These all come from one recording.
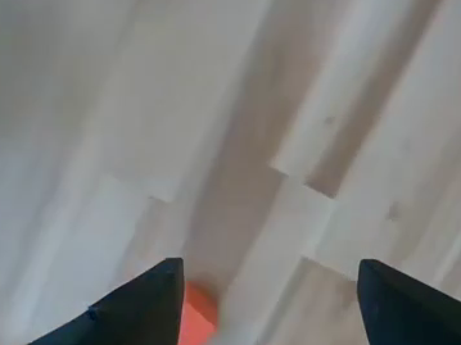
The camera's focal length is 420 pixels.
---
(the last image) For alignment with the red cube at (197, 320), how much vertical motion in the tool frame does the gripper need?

Down by 85 mm.

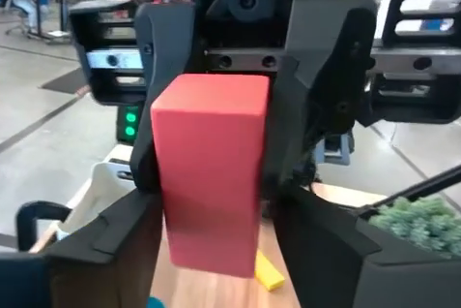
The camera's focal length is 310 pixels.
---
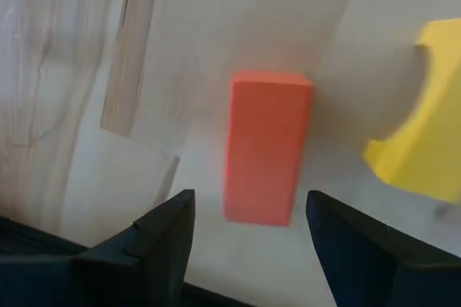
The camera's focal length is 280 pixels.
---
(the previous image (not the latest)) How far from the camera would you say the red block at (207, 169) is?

90 mm.

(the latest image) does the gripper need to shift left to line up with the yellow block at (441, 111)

No.

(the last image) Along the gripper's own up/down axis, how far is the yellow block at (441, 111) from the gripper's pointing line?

Up by 38 mm.

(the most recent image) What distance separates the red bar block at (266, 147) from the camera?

104 mm.

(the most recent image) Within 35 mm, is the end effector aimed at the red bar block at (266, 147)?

Yes.

